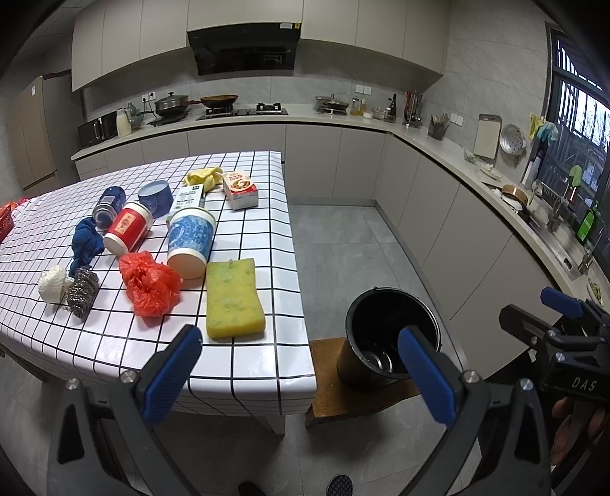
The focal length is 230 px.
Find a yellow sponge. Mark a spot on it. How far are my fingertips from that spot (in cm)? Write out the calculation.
Where the fingertips would meet: pixel (296, 321), depth ≈ 13.1 cm
Yellow sponge: pixel (232, 298), depth ≈ 24.2 cm
Forward = object depth - fingertip depth = 24.2 - 13.1 = 11.1 cm
Right of the fingertips ≈ -6.8 cm
Down from the fingertips ≈ 0.6 cm
Straight-line distance = sqrt(forward^2 + right^2 + down^2) = sqrt(11.1^2 + (-6.8)^2 + 0.6^2) = 13.0 cm
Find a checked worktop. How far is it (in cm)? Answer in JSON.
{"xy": [266, 183], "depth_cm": 49.7}
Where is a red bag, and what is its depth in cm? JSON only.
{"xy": [150, 284], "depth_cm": 21.9}
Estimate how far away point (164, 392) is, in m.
0.066
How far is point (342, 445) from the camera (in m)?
0.752
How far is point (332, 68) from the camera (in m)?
1.584
